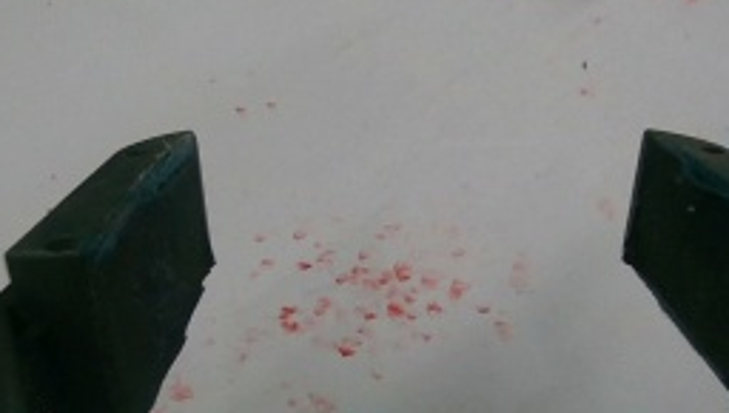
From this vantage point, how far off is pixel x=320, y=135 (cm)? 21.2 centimetres
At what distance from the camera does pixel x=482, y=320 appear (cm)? 15.8 centimetres
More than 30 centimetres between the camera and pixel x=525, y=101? no
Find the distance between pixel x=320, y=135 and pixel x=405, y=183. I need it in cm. 3.9 centimetres
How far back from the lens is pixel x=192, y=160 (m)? 0.103 metres
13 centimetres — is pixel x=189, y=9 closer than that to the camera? no
